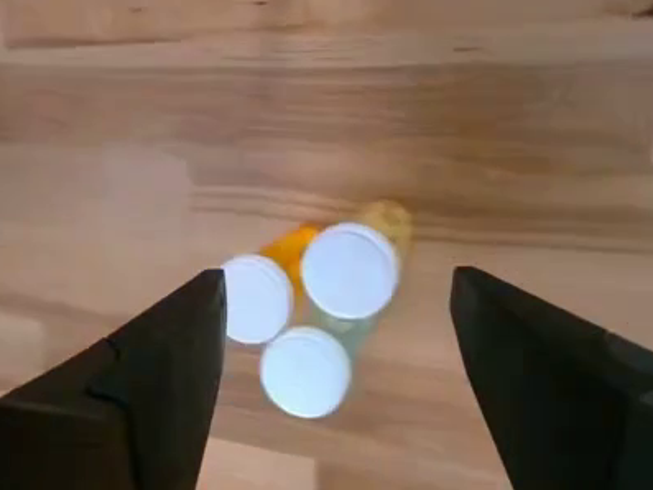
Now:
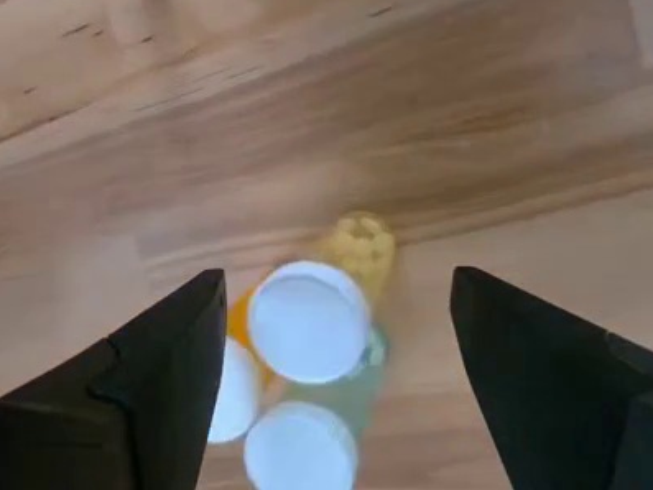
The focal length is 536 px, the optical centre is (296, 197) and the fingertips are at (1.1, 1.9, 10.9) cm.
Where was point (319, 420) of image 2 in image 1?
[330, 348]
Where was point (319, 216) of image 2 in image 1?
[357, 194]
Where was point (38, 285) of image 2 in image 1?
[87, 176]
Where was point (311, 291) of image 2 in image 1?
[362, 247]
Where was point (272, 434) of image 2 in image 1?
[290, 349]
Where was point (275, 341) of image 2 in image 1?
[319, 276]
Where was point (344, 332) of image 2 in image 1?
[375, 285]
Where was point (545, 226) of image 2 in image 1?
[539, 257]
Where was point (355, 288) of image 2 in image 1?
[393, 255]
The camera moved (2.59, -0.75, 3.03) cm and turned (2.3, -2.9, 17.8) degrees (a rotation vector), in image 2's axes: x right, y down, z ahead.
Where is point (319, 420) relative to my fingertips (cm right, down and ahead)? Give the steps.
Match in image 1: (330, 348)
Lens distortion: small
With the camera's turn undone = (330, 348) rotated by (-2.3, 2.9, -17.8) degrees = (406, 350)
Shift in x = 406 - 319 = 87 px
Pixels from centre = 406 - 296 = 110 px
Depth = (focal length * move right - pixels from centre * move ahead) / shift = (536 * 2.59 - 110 * 3.03) / 87 = (1388.24 - 333.3) / 87 = 1054.94 / 87 = 12.1 cm
Right of the camera = (x - centre x) * depth / focal length = (319 - 296) * 12.1 / 536 = 0.5 cm
Down from the camera = (y - centre y) * depth / focal length = (420 - 197) * 12.1 / 536 = 5.0 cm
From the fingertips = (right, down, depth) - fingertips = (0.5, 5.0, 12.1) - (1.1, 1.9, 10.9) = (-0.6, 3.1, 1.2) cm
Between the fingers? no
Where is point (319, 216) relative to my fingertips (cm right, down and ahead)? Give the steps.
Match in image 1: (357, 194)
Lens distortion: small
With the camera's turn undone = (357, 194) rotated by (-2.3, 2.9, -17.8) degrees = (384, 192)
Shift in x = 384 - 319 = 65 px
Pixels from centre = 384 - 296 = 88 px
Depth = (focal length * move right - pixels from centre * move ahead) / shift = (536 * 2.59 - 88 * 3.03) / 65 = (1388.24 - 266.64) / 65 = 1121.6 / 65 = 17.3 cm
Right of the camera = (x - centre x) * depth / focal length = (319 - 296) * 17.3 / 536 = 0.7 cm
Down from the camera = (y - centre y) * depth / focal length = (216 - 197) * 17.3 / 536 = 0.6 cm
From the fingertips = (right, down, depth) - fingertips = (0.7, 0.6, 17.3) - (1.1, 1.9, 10.9) = (-0.4, -1.3, 6.4) cm
Between the fingers? no
